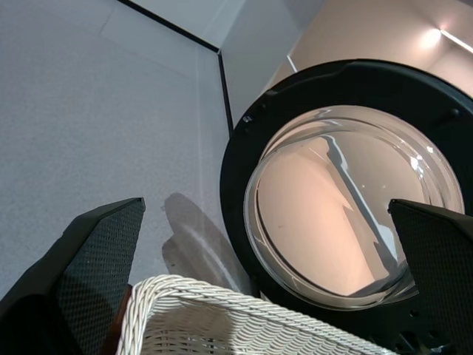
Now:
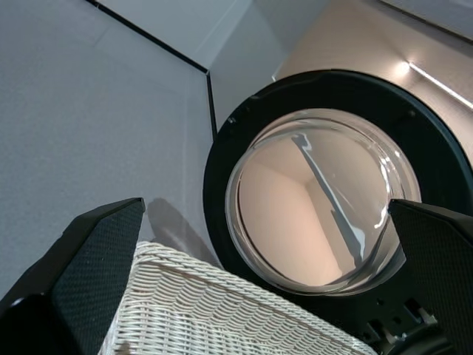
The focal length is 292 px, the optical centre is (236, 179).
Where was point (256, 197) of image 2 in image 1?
[277, 202]
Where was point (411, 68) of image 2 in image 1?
[442, 35]
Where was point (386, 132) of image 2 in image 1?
[423, 132]
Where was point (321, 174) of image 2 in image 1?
[348, 180]
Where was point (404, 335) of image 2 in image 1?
[441, 348]
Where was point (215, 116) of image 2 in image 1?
[229, 101]
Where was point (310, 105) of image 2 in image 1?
[334, 102]
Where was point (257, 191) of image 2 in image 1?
[278, 197]
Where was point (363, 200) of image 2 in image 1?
hidden
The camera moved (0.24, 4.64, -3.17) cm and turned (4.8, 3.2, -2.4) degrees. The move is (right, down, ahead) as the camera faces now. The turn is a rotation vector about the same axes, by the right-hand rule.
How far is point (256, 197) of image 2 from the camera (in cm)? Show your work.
In image 1: (277, 202)
Lens distortion: small
Corrected for the turn = (277, 202) rotated by (-4.8, -3.2, 2.4) degrees = (259, 228)
Shift in y = 228 − 197 = 31 px
Pixels from centre = 228 − 179 = 49 px
Depth = (focal length × move down − pixels from centre × move ahead) ÷ shift = (292 × 4.64 − 49 × (-3.17)) ÷ 31 = (1354.88 − (-155.33)) ÷ 31 = 1510.21 ÷ 31 = 48.7 cm
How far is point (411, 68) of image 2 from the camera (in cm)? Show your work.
In image 1: (442, 35)
Lens distortion: small
Corrected for the turn = (442, 35) rotated by (-4.8, -3.2, 2.4) degrees = (417, 76)
Shift in y = 76 − 68 = 8 px, too small to triangulate
Estimated depth ≈ 107.9 cm
